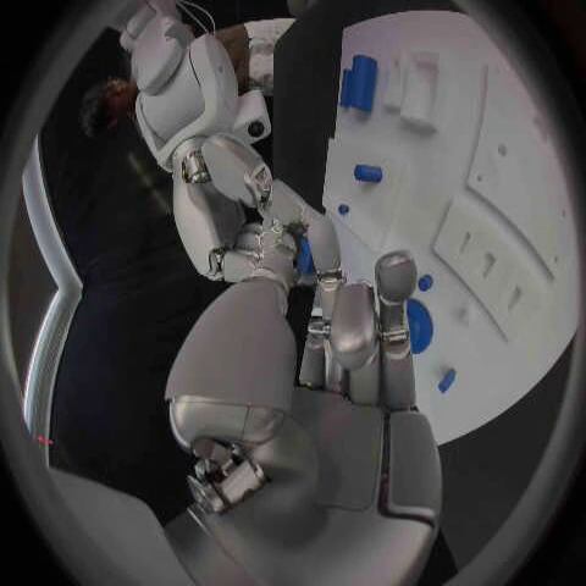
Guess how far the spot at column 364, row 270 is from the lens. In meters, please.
Looking through the camera, the spot at column 364, row 270 is about 0.258 meters away.
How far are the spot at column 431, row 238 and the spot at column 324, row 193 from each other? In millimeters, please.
Measured point to point, the spot at column 431, row 238 and the spot at column 324, row 193 are 203 millimeters apart.
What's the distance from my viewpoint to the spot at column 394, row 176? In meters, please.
The spot at column 394, row 176 appears at a camera distance of 0.153 meters.
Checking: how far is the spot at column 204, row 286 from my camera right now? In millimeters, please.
Along the camera's viewing axis, the spot at column 204, row 286 is 855 millimeters out.
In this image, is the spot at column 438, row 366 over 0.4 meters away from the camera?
no
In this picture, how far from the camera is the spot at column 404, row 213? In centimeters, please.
The estimated depth of the spot at column 404, row 213 from the camera is 16.6 centimeters.
